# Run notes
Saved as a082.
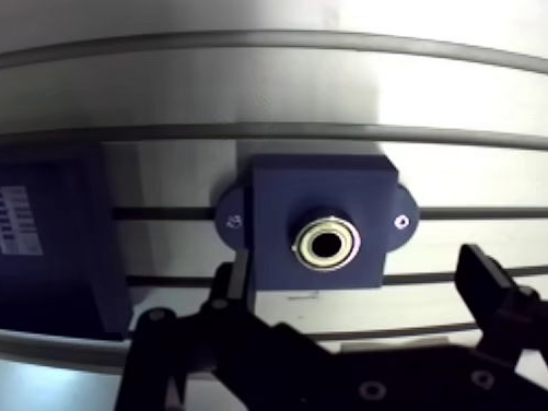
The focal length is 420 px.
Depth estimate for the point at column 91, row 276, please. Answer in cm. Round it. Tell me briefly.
Roughly 23 cm.

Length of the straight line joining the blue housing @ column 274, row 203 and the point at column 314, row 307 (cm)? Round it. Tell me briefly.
Close to 10 cm.

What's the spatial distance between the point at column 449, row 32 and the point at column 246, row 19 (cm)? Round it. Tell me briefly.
11 cm

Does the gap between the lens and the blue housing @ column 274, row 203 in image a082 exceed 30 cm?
no

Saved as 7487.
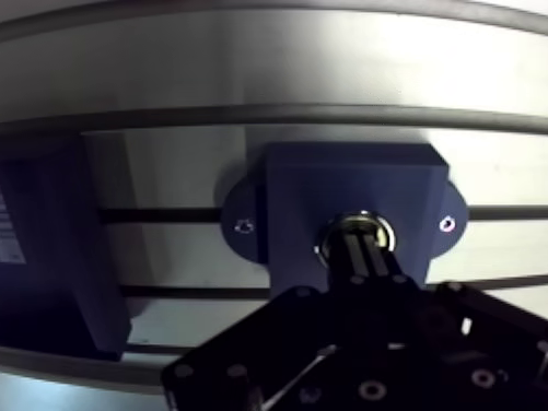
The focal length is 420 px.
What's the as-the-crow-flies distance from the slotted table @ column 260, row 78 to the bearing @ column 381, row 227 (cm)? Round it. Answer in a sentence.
That's roughly 8 cm.

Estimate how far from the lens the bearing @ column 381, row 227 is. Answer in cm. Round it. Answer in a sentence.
I'd estimate 17 cm.

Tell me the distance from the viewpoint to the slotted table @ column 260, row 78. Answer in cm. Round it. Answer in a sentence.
The slotted table @ column 260, row 78 sits about 17 cm away.

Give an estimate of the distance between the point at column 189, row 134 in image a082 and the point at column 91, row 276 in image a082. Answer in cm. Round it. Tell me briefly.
Approximately 10 cm.

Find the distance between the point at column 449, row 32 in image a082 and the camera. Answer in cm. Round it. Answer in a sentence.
The point at column 449, row 32 in image a082 sits about 20 cm away.

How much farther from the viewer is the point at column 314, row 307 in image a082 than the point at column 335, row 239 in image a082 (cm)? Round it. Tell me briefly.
Roughly 5 cm farther from the camera.

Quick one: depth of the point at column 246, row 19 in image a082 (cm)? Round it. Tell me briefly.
About 20 cm from the camera.

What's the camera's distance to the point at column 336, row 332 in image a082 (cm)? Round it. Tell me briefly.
About 29 cm from the camera.

